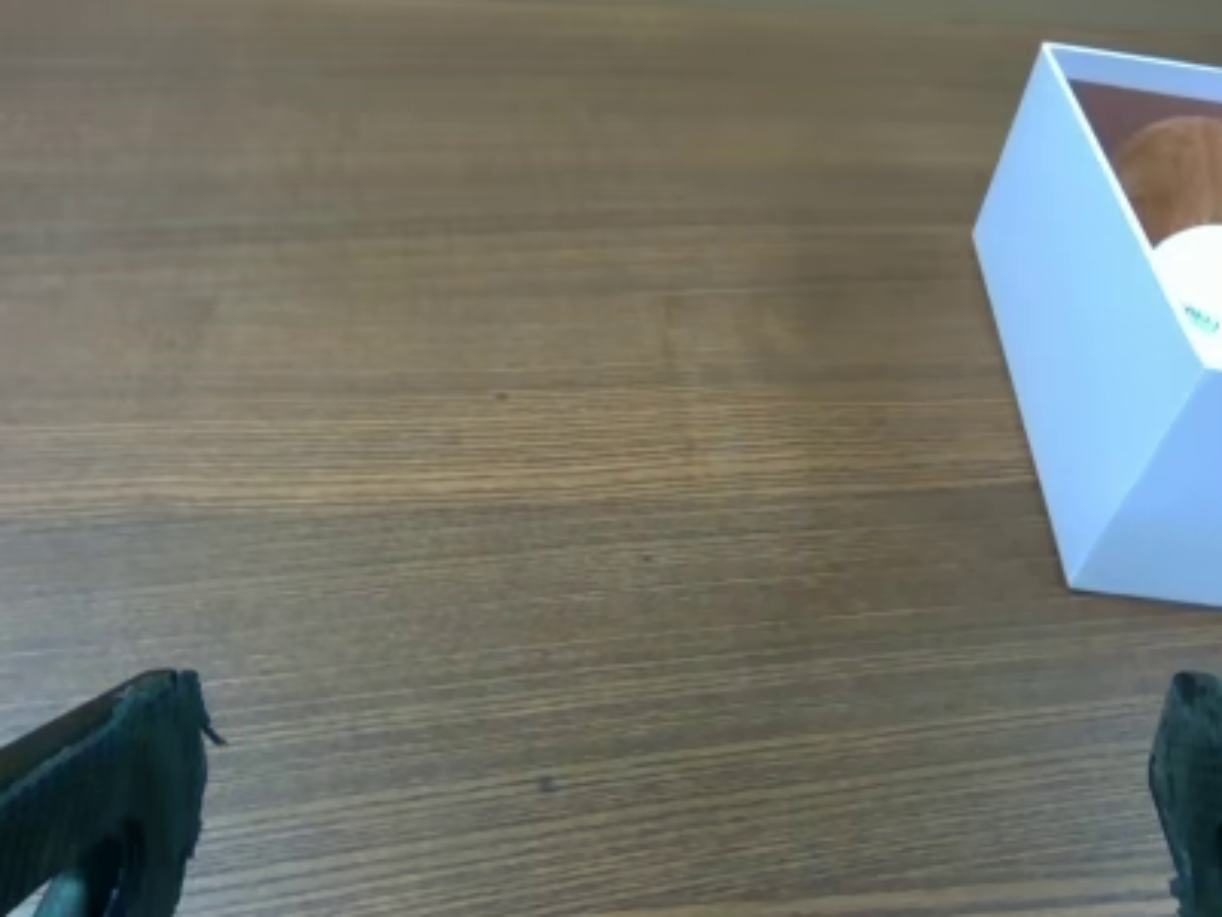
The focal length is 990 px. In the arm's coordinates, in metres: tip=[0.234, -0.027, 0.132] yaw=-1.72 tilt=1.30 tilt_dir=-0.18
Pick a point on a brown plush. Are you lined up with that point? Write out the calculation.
Brown plush: pixel (1193, 166)
Going straight down, the gripper lands: below the image
Gap right in the image ~ 0.184 m
Gap up in the image ~ 0.251 m
Image right, in the arm's axes = (cos(yaw), sin(yaw)) = (cos(-1.72), sin(-1.72)) = (-0.149, -0.989)
Image up, in the arm's axes = (-sin(yaw), cos(yaw)) = (0.989, -0.149)
Move = gap right * image right + gap up * image up = 0.184 * (-0.149, -0.989) + 0.251 * (0.989, -0.149) = (0.221, -0.219) m
New position = tip + move = (0.234, -0.027) + (0.221, -0.219) = (0.455, -0.246) m
Length of the move = sqrt(0.221**2 + (-0.219)**2) = 0.311 m
Lined up (within 0.02 m)? 0.311 >= 0.02, so no
